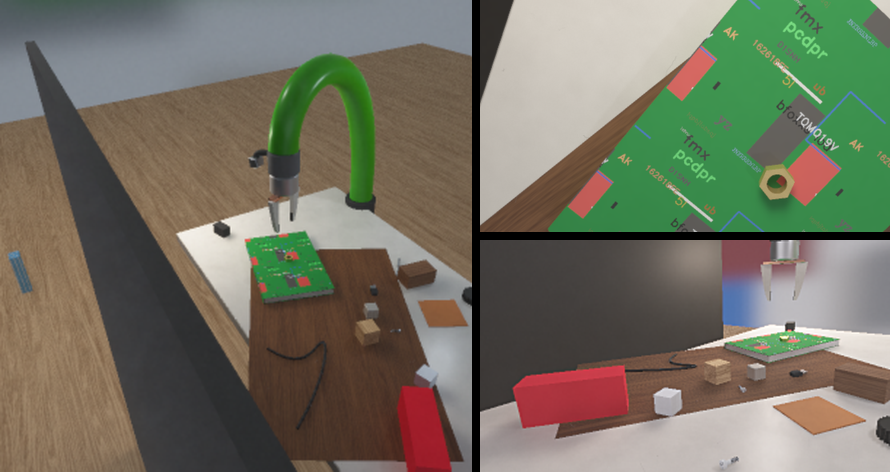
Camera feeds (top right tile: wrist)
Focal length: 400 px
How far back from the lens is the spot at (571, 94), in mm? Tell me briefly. Estimated at 281 mm.
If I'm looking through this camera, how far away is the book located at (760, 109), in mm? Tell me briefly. 245 mm from the camera.
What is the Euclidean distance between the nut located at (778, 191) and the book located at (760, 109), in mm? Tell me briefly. approx 54 mm
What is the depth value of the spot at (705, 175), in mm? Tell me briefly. Around 257 mm.
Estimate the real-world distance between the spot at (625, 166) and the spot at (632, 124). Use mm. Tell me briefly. 30 mm
